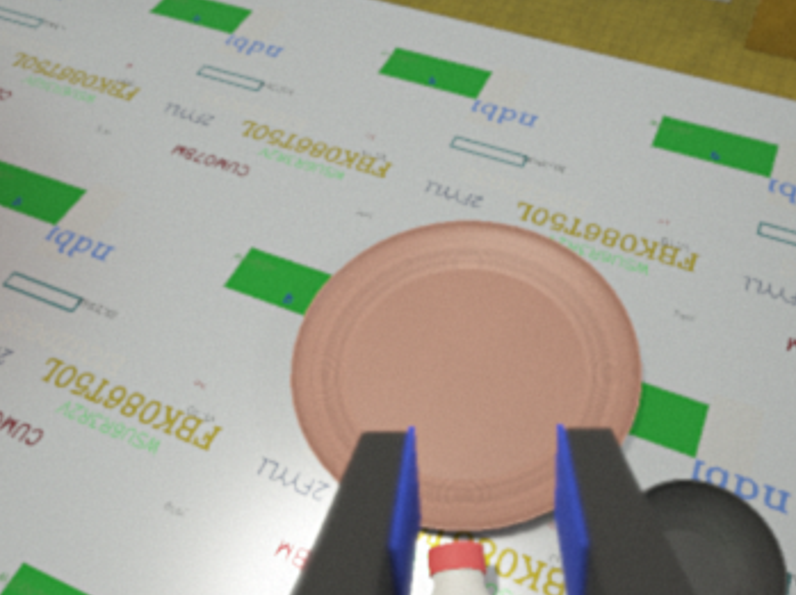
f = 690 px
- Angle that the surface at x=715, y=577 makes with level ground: 0°
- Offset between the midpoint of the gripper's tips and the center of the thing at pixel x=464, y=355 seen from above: 17 centimeters
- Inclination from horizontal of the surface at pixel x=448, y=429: 0°
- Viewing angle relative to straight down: 35°
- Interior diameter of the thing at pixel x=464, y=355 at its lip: 22 centimeters
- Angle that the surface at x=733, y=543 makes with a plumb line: 51°
